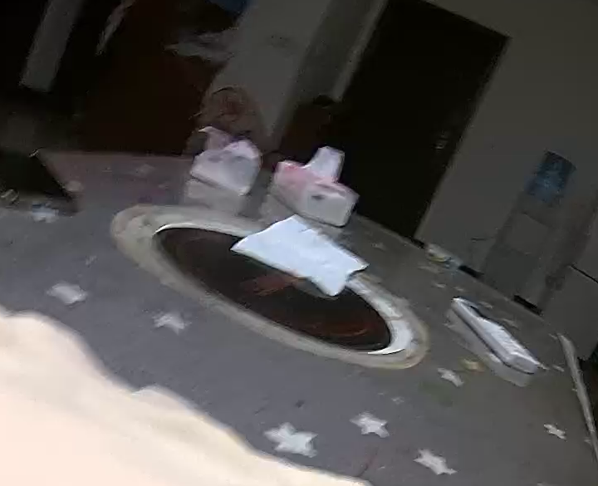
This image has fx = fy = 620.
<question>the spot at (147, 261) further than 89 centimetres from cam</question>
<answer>no</answer>
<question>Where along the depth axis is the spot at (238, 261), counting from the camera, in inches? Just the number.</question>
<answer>23.2</answer>
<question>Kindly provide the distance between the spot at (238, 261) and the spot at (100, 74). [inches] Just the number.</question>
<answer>149.0</answer>
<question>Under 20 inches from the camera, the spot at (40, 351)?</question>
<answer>yes</answer>
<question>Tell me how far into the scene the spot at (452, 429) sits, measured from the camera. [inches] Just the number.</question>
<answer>16.4</answer>
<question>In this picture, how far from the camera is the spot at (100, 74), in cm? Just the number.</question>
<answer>395.0</answer>
